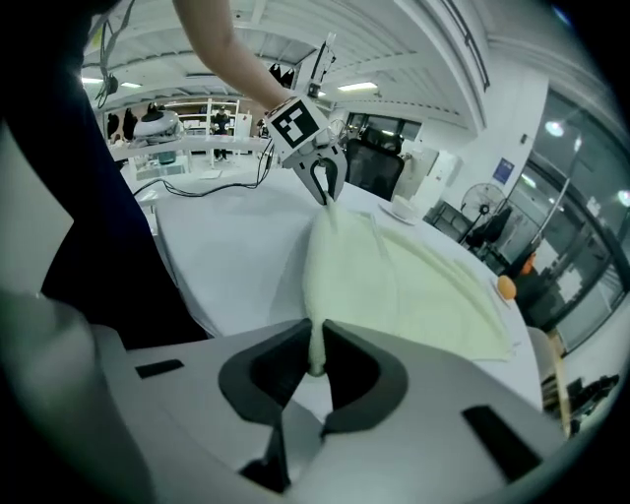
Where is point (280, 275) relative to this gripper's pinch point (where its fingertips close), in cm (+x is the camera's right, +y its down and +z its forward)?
(-4.0, -2.1, 7.4)

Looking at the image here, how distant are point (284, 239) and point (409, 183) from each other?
3.481 meters

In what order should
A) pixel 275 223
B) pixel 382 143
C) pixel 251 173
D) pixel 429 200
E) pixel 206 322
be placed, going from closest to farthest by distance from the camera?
pixel 206 322, pixel 275 223, pixel 251 173, pixel 382 143, pixel 429 200

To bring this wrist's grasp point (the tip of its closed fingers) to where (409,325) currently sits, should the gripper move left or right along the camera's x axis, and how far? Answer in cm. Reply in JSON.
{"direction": "right", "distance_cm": 12.1}

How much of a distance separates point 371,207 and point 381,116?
516.7cm

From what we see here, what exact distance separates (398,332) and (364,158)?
1216 millimetres

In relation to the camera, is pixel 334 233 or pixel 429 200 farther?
pixel 429 200

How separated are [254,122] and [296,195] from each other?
5.281 meters

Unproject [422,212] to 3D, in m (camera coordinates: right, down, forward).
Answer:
(2.106, -0.746, 2.566)

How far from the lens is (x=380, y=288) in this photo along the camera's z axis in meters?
0.182

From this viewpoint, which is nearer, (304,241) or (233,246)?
(233,246)

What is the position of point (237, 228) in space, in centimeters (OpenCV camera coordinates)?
(-12.9, -3.3, 22.2)

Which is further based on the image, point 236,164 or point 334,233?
point 236,164

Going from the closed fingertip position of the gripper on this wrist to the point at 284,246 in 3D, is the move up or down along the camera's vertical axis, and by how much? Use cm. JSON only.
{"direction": "up", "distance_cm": 5.7}

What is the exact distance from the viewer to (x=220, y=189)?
302 millimetres

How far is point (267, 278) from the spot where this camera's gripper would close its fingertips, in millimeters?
87

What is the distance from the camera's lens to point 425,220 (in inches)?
101.42

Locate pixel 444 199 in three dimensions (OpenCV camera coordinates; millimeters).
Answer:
(2548, -1006, 2362)

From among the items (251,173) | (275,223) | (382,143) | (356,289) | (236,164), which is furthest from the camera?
(236,164)

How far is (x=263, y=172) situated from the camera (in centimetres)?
44.6

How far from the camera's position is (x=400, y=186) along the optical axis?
9.507ft

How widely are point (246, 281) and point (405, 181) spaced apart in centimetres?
362.3

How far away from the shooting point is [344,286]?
0.164 m

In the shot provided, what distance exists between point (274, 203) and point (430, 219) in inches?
127.99

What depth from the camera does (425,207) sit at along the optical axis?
8.218ft

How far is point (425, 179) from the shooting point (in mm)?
2423

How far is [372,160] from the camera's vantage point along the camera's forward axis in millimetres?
1025
